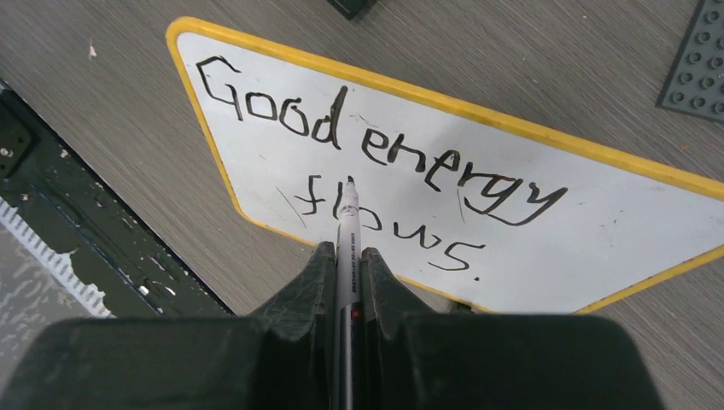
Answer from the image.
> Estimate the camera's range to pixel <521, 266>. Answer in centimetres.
24.8 centimetres.
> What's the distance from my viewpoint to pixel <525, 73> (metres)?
0.324 metres.
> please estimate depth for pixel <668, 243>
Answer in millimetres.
182 millimetres.
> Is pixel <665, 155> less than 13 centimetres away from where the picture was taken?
No.
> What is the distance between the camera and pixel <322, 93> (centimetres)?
18.5 centimetres.
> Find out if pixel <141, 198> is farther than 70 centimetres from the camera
No.
